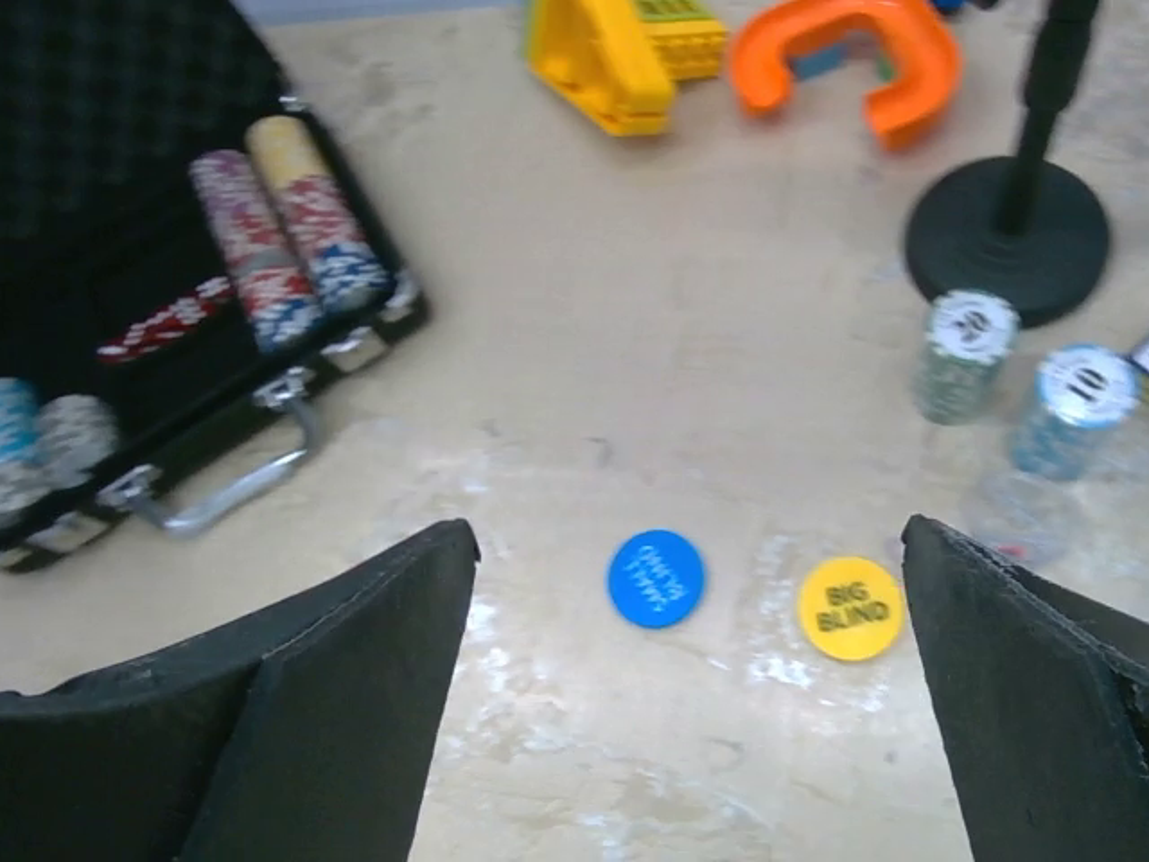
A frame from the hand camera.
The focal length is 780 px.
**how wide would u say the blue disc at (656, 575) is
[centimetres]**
around 5.0 cm

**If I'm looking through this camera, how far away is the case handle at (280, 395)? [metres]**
around 0.449 m

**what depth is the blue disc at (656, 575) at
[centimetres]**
around 39.7 cm

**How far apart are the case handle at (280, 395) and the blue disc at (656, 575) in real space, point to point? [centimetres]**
around 24.5 cm

